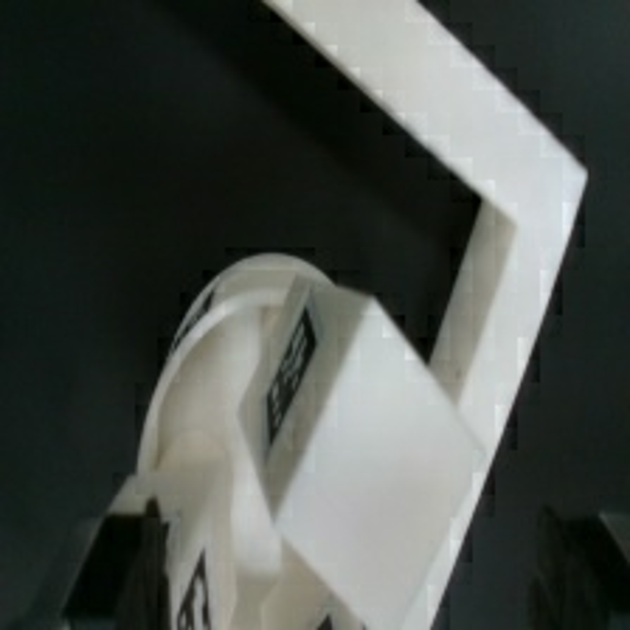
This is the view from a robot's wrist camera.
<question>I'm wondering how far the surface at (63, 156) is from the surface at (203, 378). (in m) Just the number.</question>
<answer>0.071</answer>
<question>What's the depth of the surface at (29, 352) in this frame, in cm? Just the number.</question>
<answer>18.2</answer>
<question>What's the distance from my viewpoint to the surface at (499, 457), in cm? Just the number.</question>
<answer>21.3</answer>
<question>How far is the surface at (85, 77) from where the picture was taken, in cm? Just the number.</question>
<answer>16.7</answer>
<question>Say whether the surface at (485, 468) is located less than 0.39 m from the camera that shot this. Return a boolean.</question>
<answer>True</answer>
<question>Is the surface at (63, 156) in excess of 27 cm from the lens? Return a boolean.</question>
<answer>False</answer>
